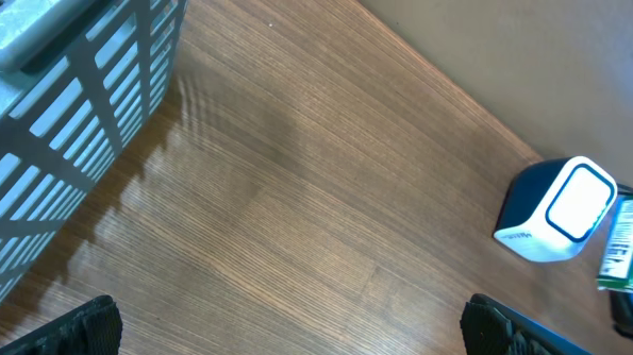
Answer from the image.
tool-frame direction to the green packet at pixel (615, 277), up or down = Down.
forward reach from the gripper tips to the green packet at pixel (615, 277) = 0.180m.
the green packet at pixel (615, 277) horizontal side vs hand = Right.
